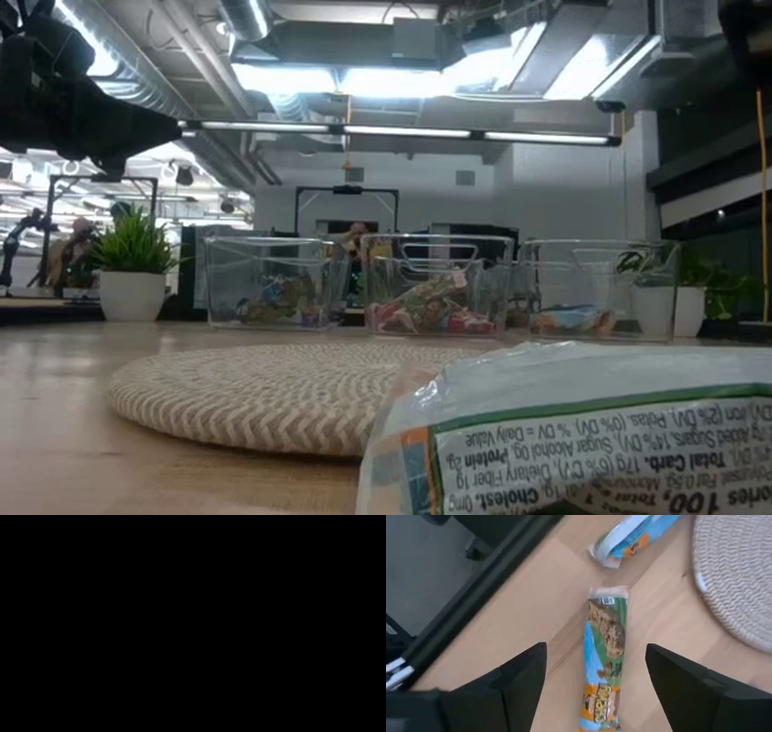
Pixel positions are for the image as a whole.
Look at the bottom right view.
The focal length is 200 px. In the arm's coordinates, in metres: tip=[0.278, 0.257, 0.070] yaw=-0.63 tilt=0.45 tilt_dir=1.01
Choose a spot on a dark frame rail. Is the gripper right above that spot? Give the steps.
Dark frame rail: at (476, 593)
Where the gripper would land: (593, 651)
Offset right in the picture ≈ -0.112 m
Offset up in the picture ≈ 0.055 m
Picture right, in the arm's axes = (cos(yaw), sin(yaw)) = (cos(-0.63), sin(-0.63)) = (0.808, -0.589)
Picture up, in the arm's axes = (-sin(yaw), cos(yaw)) = (0.589, 0.808)
Move = offset right × picture right + offset up × picture up = -0.112 × (0.808, -0.589) + 0.055 × (0.589, 0.808) = (-0.058, 0.110) m
Target = tip + move = (0.278, 0.257) + (-0.058, 0.110) = (0.220, 0.367) m
Distance to move = √((-0.058)² + 0.110²) = 0.124 m
Lined up (within 0.02 m)? 0.124 ≥ 0.02, so no
